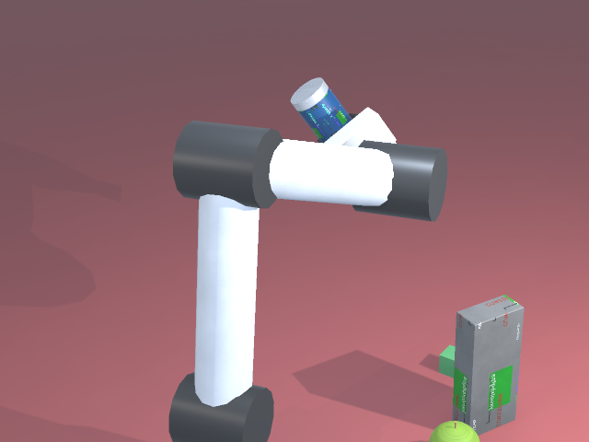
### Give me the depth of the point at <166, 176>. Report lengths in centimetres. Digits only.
218

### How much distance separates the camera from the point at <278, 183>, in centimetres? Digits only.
110

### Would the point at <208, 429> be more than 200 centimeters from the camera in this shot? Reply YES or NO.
NO

